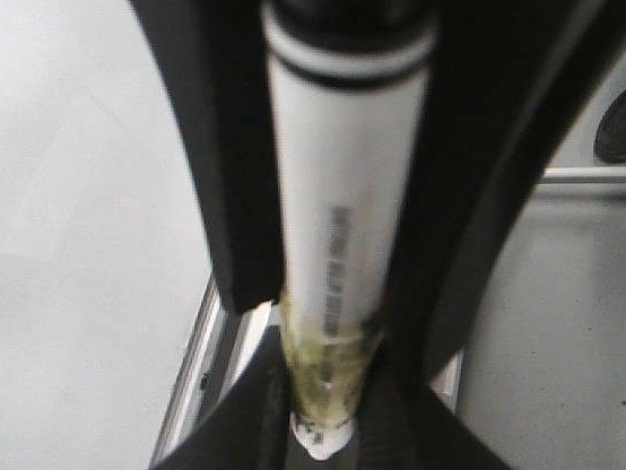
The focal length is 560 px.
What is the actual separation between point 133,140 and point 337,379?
0.21 m

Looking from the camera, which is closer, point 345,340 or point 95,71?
point 345,340

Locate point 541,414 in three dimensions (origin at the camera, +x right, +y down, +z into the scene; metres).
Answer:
(0.378, 0.295, 0.930)

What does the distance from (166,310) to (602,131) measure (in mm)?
1008

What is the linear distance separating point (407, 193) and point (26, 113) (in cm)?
20.4

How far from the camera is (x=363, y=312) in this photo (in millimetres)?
81

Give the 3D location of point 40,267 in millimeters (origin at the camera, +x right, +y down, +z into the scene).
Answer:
(-110, 13, 232)

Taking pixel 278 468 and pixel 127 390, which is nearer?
pixel 278 468

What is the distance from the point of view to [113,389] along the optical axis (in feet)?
0.86

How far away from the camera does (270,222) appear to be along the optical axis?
74 millimetres

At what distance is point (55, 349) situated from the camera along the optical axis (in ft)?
0.79

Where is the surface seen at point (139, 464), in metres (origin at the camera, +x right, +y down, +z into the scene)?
(-0.083, 0.110, 0.278)

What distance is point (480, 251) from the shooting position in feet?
0.25

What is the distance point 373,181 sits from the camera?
6.2 centimetres

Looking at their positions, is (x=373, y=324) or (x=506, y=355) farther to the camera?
(x=506, y=355)

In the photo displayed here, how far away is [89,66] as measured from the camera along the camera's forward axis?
0.25m

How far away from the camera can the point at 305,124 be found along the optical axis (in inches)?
2.24

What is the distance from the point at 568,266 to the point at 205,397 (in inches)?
34.19

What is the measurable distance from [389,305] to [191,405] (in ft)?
0.79

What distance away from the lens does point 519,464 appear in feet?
3.01

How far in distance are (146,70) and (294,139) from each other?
0.24 meters

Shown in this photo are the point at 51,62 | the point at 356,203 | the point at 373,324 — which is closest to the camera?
the point at 356,203

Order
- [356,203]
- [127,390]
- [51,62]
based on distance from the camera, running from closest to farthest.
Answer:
[356,203] → [51,62] → [127,390]
